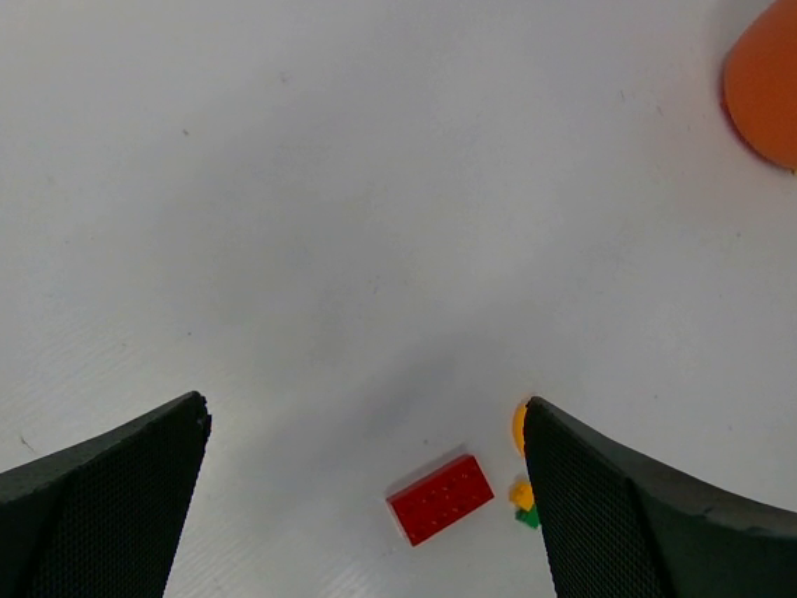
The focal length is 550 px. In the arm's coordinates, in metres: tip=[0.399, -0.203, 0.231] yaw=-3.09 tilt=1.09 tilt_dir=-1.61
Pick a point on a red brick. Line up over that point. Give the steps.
Red brick: at (440, 497)
Where the gripper would land: (318, 431)
Error right in the picture ≈ 0.079 m
Error up in the picture ≈ -0.041 m
Picture right, in the arm's axes = (cos(yaw), sin(yaw)) = (cos(-3.09), sin(-3.09)) = (-0.999, -0.052)
Picture up, in the arm's axes = (-sin(yaw), cos(yaw)) = (0.052, -0.999)
Move = error right · picture right + error up · picture up = 0.079 · (-0.999, -0.052) + (-0.041) · (0.052, -0.999) = (-0.081, 0.037) m
Goal = tip + move = (0.399, -0.203) + (-0.081, 0.037) = (0.318, -0.166) m
Distance to move = √((-0.081)² + 0.037²) = 0.089 m
Lined up already (within 0.02 m)? 0.089 ≥ 0.02, so no
